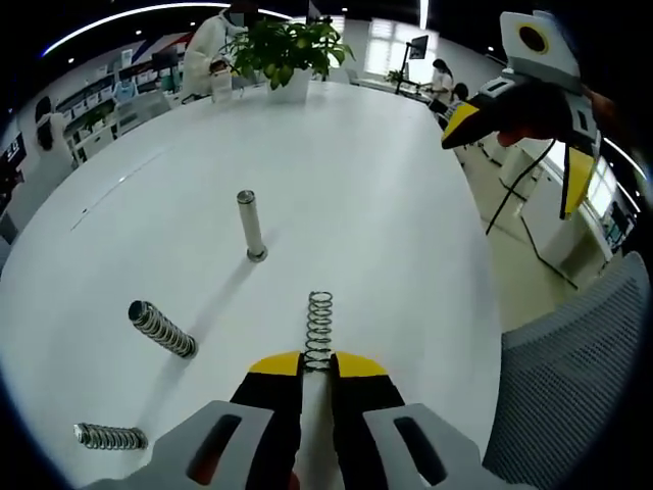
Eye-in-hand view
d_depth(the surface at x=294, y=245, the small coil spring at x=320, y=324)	42 mm
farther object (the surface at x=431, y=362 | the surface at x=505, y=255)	the surface at x=505, y=255
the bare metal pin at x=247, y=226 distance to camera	141 mm
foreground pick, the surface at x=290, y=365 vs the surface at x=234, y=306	the surface at x=290, y=365
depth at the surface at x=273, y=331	131 mm
